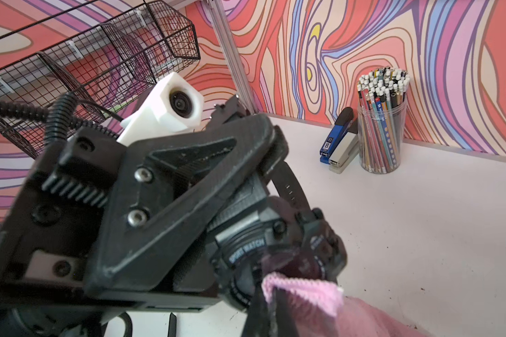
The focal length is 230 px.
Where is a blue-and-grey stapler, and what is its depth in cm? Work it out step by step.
Position in the image: (338, 140)
Edge pixels: (322, 162), (351, 108)
Size in the image = sqrt((351 - 322)^2 + (162 - 108)^2) = 61 px
Physical size ≈ 15.5 cm
Depth = focal length * physical size / size in the image = 230 * 15.5 / 61 = 58.4 cm
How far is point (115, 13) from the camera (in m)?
0.518
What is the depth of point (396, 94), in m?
0.389
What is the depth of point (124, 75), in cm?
53.3
